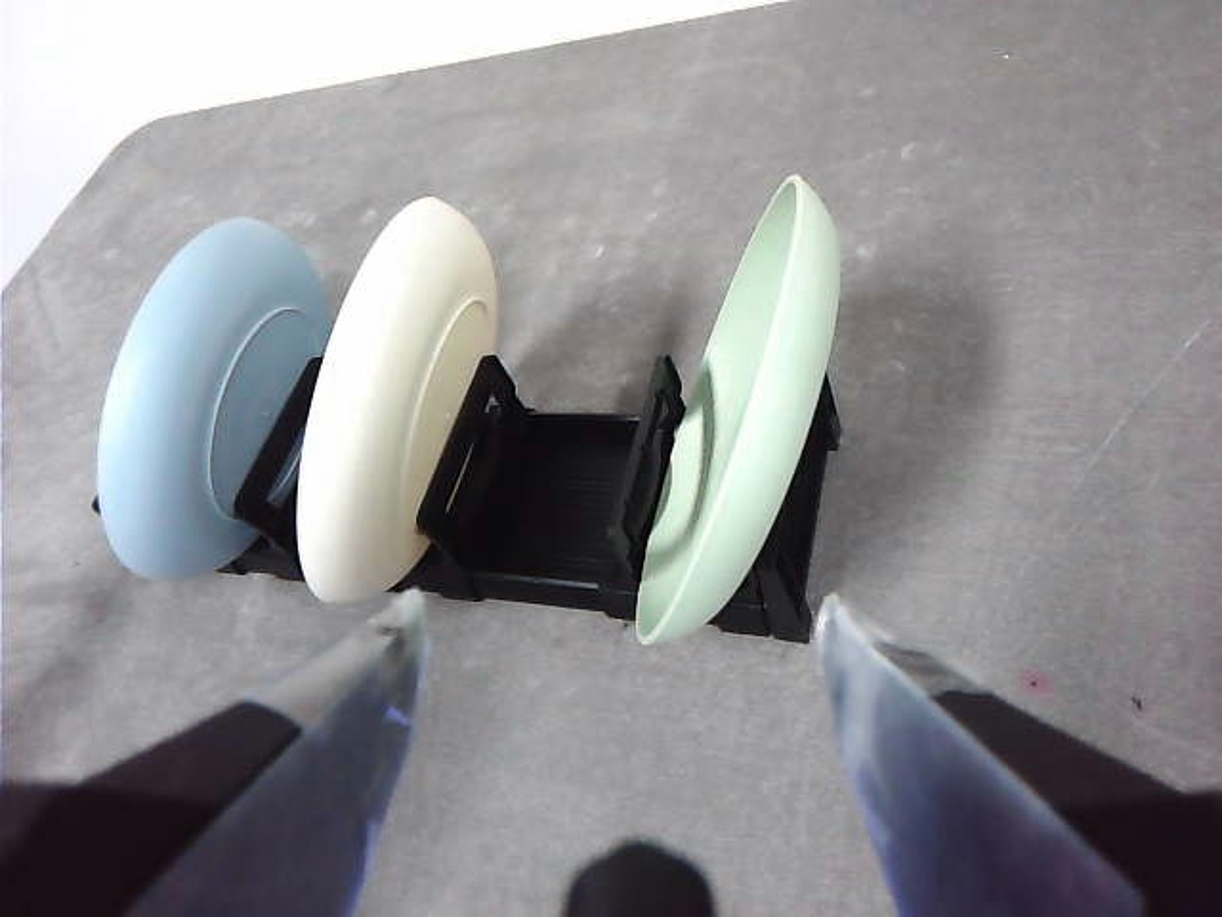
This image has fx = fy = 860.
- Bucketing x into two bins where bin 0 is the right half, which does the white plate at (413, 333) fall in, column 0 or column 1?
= column 1
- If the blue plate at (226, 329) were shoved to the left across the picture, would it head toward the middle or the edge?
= the edge
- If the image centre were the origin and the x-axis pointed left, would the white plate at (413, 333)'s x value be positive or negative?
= positive
